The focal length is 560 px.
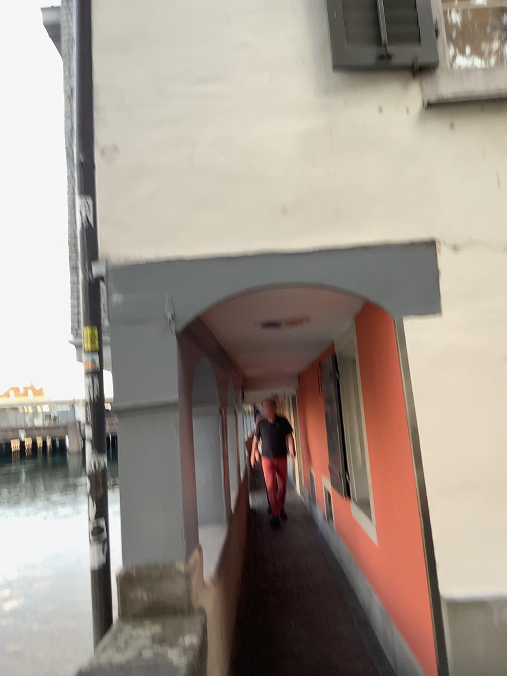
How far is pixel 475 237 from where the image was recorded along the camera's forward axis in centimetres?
276

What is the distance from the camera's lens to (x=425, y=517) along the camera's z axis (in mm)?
2596

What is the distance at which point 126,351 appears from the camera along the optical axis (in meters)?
2.76

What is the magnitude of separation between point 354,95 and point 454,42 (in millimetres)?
839

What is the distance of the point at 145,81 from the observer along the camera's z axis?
2.92 meters

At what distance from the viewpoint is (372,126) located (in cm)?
285

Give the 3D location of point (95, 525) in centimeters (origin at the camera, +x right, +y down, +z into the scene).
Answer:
(-77, 92, 274)

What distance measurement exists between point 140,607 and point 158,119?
92.6 inches

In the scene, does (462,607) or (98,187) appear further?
(98,187)

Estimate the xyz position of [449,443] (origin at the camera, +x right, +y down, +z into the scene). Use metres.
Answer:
(0.91, 0.50, 2.64)

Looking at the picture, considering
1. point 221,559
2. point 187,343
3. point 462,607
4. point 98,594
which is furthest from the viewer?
point 221,559

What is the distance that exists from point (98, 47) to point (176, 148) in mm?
702

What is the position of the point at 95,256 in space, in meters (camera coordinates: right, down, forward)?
(-0.80, -0.40, 2.84)

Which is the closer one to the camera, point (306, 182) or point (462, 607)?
point (462, 607)

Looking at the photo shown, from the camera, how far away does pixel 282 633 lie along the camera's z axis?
3.96 m

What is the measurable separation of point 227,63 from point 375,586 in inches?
126

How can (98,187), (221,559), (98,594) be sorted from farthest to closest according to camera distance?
(221,559)
(98,187)
(98,594)

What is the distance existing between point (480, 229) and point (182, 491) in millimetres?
1933

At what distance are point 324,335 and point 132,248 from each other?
236 cm

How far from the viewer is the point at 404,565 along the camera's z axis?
3.03 meters

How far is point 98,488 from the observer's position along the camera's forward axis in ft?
9.03

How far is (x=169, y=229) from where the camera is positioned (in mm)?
2832

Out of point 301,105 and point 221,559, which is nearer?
point 301,105
